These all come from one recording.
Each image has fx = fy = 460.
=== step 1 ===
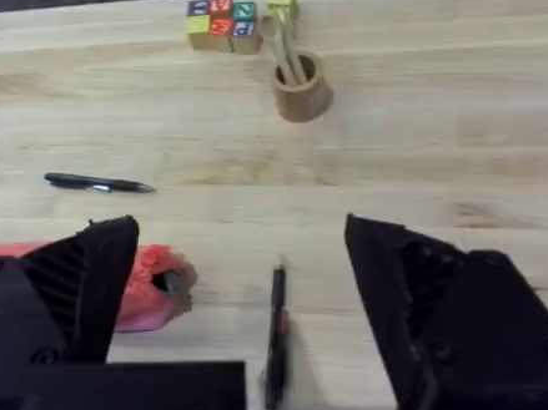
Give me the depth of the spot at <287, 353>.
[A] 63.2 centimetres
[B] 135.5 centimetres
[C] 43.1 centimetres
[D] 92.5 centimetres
C

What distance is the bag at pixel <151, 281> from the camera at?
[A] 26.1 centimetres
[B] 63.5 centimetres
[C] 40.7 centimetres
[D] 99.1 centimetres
C

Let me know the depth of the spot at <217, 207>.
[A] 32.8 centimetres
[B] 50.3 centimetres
B

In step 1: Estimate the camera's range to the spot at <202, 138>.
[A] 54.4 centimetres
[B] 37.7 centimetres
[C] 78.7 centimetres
A

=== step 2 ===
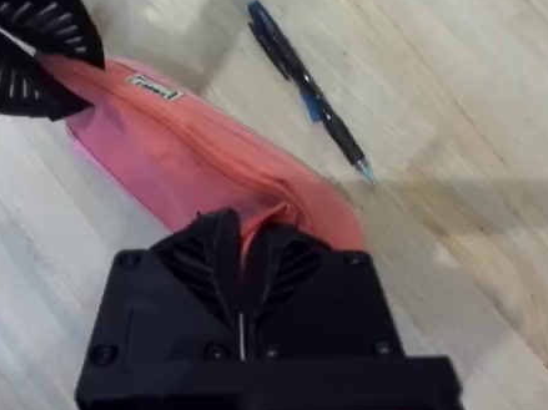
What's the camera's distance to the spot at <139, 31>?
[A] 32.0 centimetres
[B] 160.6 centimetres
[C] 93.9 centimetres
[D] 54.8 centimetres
A

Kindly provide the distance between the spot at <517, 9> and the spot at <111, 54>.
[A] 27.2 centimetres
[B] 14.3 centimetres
A

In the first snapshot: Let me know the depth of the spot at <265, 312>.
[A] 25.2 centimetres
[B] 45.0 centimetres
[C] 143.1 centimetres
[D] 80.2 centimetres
B

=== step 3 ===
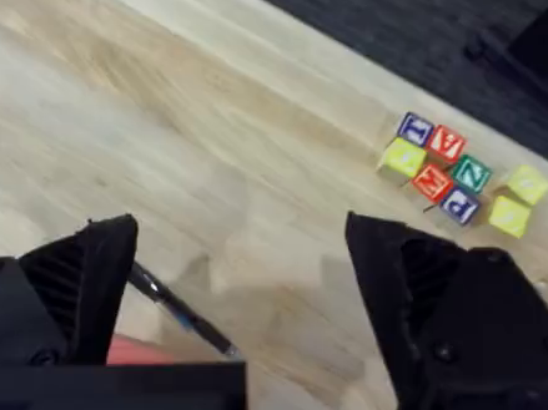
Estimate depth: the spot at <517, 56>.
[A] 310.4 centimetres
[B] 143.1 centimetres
B

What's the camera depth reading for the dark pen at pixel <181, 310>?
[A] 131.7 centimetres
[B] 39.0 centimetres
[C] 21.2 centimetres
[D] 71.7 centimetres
B

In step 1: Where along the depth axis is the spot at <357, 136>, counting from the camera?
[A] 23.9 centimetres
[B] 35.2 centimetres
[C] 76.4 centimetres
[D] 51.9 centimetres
D

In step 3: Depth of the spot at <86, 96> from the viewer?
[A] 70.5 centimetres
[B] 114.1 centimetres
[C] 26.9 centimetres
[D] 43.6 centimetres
D

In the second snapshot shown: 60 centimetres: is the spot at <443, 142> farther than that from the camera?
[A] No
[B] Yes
A

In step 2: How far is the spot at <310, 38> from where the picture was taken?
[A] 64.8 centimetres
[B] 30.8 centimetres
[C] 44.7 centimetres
B

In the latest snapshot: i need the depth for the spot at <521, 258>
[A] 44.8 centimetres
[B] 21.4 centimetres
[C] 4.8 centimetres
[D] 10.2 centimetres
A

